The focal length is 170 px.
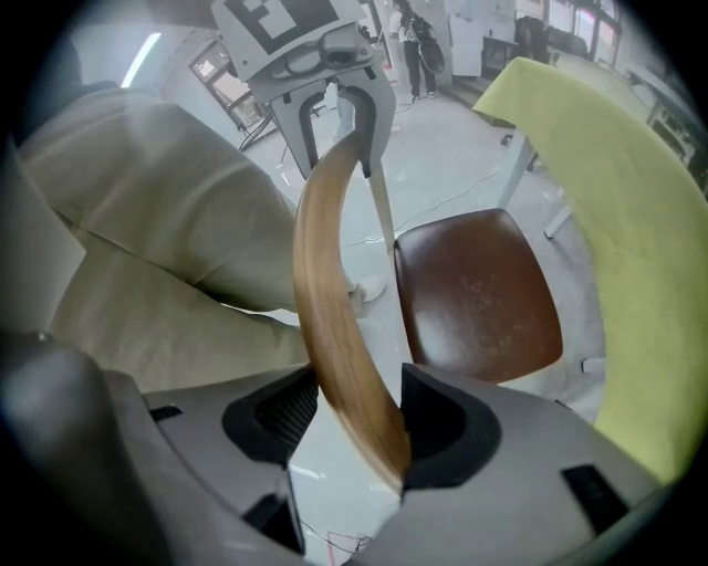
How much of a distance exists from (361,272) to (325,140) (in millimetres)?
1988

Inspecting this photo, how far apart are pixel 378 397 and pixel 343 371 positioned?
2.5 centimetres

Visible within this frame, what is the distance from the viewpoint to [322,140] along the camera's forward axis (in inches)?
69.81

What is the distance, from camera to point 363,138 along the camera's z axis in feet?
0.43

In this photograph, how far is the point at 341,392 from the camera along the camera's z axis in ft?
0.26

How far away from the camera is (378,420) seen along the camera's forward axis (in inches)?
2.98

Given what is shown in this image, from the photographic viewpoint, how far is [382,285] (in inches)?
31.37

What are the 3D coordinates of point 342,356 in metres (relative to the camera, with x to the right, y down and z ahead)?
(-0.008, 0.039, 0.084)

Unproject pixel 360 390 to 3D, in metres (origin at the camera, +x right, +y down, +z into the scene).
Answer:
(0.002, 0.058, 0.080)

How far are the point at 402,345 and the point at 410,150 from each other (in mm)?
1541

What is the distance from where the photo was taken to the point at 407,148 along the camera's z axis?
123.0 cm

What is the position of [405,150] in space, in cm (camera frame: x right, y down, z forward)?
(42.8, -116.4, 122.6)

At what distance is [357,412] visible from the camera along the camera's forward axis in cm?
7.7

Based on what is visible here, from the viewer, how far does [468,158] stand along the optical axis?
3.282ft

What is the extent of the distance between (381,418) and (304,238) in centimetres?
11.2

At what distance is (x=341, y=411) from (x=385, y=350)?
695mm

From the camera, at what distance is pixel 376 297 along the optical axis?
810mm
